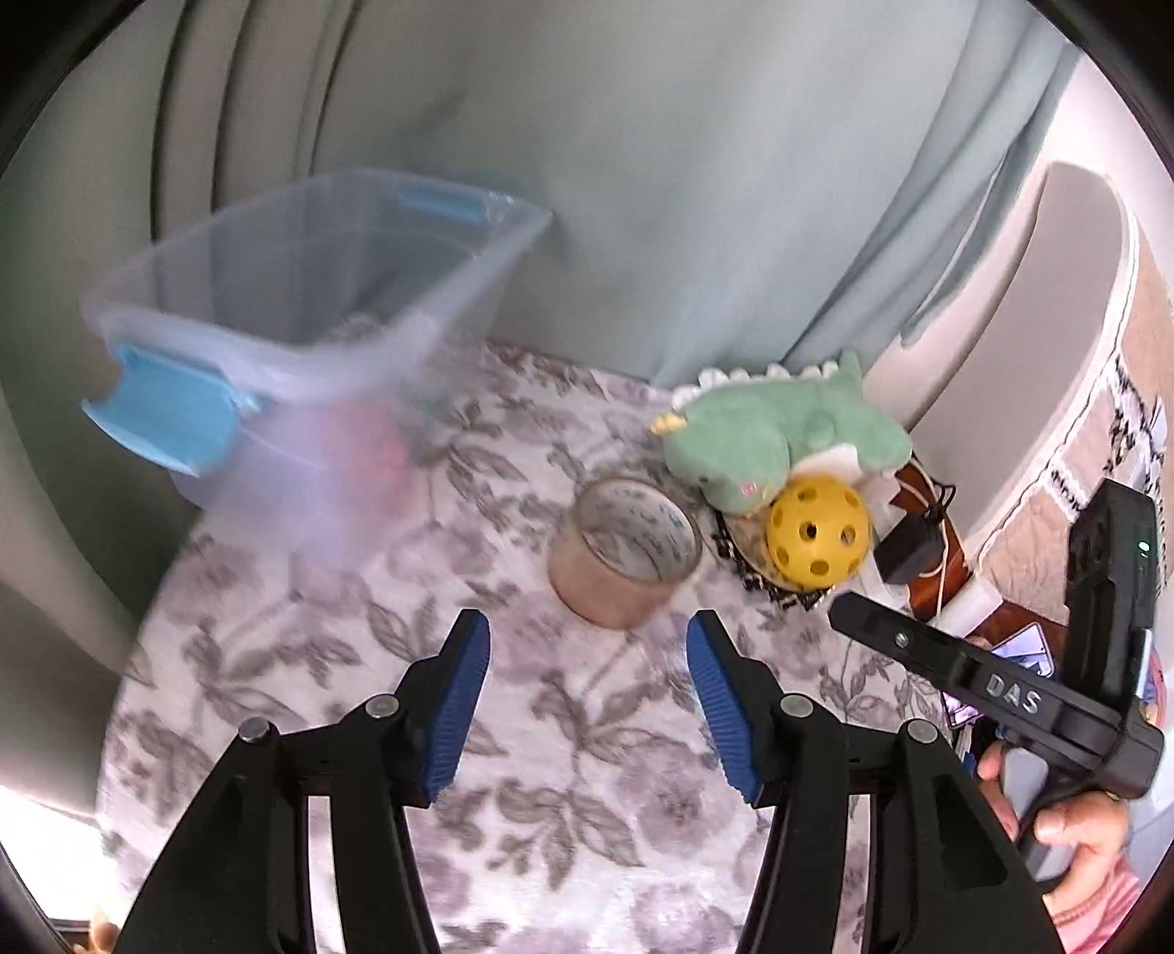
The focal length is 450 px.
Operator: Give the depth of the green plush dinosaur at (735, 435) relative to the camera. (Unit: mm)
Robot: 318 mm
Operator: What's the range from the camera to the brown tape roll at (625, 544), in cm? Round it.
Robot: 32 cm
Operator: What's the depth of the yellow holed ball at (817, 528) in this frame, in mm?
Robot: 296 mm
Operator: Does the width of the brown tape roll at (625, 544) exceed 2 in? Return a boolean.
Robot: true
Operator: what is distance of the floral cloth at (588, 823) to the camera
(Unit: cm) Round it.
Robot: 18 cm
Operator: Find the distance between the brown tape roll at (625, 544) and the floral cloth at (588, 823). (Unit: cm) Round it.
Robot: 19 cm
